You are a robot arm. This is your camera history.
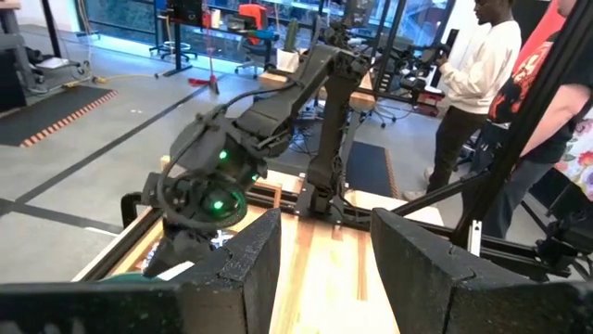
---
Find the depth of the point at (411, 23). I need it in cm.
449.1
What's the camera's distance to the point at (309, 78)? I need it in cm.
49.6
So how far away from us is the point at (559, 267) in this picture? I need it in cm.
73.6
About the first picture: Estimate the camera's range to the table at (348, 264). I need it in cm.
67.7
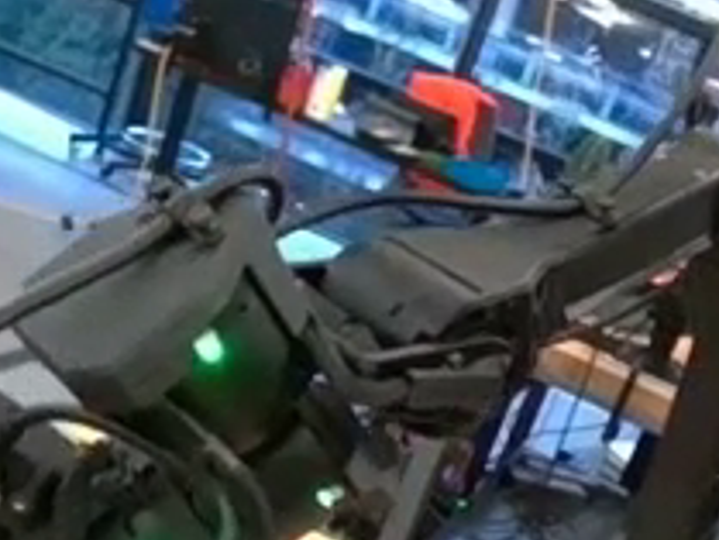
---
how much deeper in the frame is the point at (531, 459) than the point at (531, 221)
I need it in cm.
261.0
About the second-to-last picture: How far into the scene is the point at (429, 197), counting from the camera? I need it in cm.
71.6
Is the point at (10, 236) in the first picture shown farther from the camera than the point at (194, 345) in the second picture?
Yes.
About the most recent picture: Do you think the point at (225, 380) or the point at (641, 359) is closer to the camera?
point at (225, 380)
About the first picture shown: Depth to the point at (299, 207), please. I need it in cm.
78.9
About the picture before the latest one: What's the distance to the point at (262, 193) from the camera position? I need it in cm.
83.2
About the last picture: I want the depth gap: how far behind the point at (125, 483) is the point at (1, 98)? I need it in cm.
517.9
